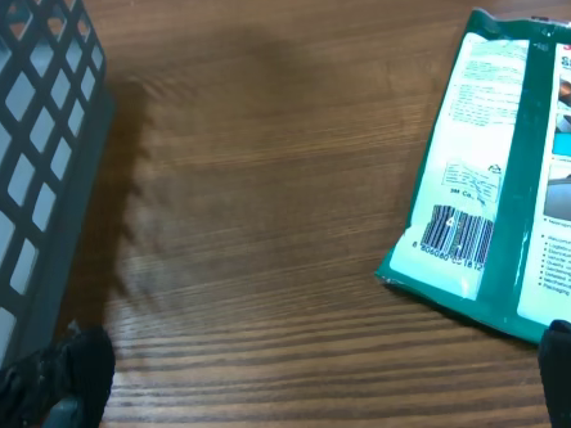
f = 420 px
| the teal basket near (14,106) left-right offset from the jaws (inches) | 6.2 to the left |
| fingertip distance (the teal-edged packet near (524,249)) (inches) | 6.7 |
| approach-axis distance from fingertips to the teal basket near (14,106) (inches) | 5.3 |
